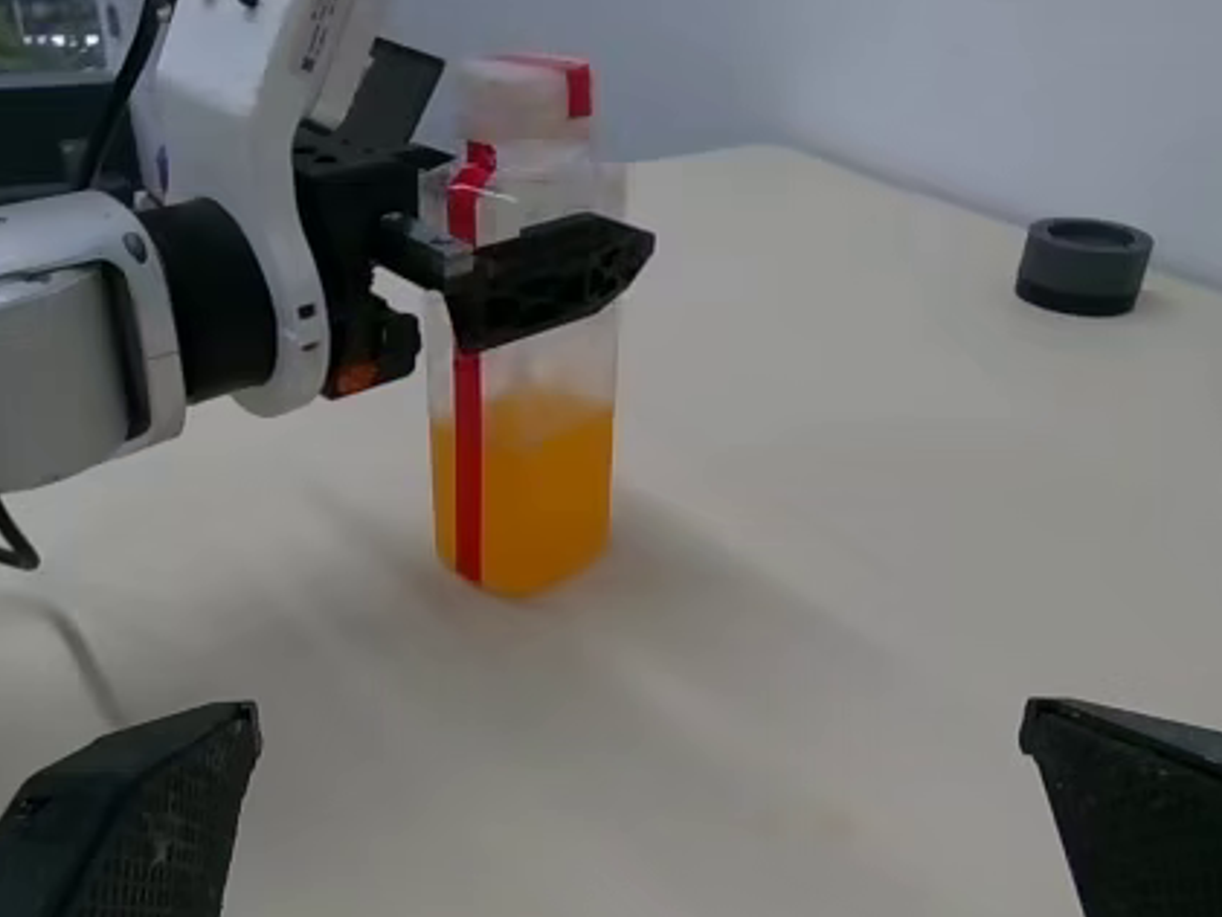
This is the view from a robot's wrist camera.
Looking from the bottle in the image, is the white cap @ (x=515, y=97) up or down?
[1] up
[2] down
1
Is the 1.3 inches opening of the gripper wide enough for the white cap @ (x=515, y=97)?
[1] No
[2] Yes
2
